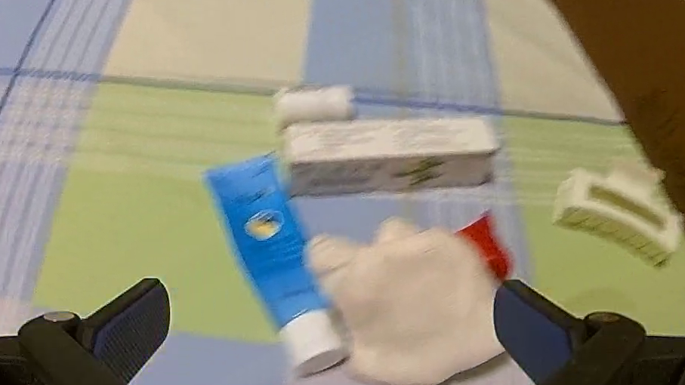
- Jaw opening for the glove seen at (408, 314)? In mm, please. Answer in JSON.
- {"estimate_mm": 75}
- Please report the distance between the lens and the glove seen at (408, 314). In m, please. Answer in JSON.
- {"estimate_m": 0.249}
